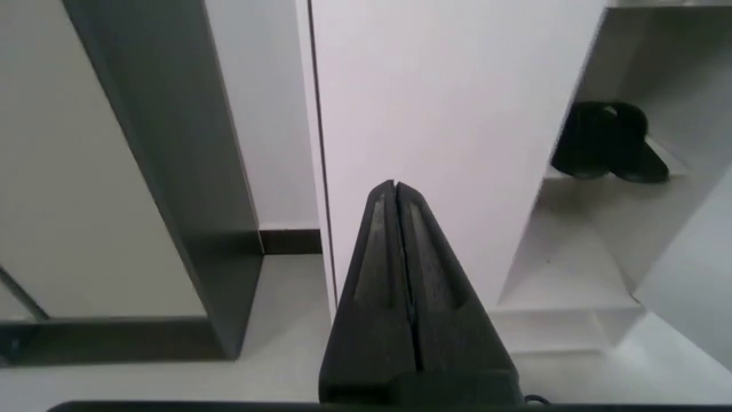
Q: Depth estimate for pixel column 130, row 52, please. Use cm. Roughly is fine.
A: 36
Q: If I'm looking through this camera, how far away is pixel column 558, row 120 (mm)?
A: 360
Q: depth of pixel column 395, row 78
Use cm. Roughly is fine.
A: 33
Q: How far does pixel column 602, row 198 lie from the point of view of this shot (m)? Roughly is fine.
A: 0.65
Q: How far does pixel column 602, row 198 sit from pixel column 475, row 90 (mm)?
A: 449
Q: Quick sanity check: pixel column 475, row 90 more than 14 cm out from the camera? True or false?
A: true
